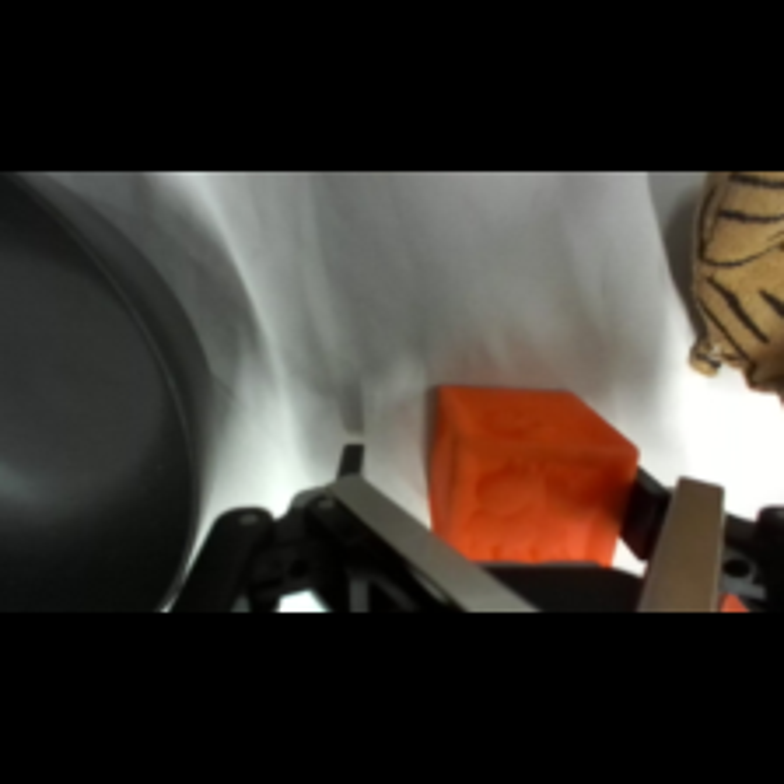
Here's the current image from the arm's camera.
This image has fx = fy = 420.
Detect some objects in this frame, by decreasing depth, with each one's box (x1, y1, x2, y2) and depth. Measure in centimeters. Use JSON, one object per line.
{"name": "black pan", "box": [0, 175, 206, 612], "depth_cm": 17.3}
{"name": "tiger plush toy", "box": [690, 172, 784, 396], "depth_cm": 11.8}

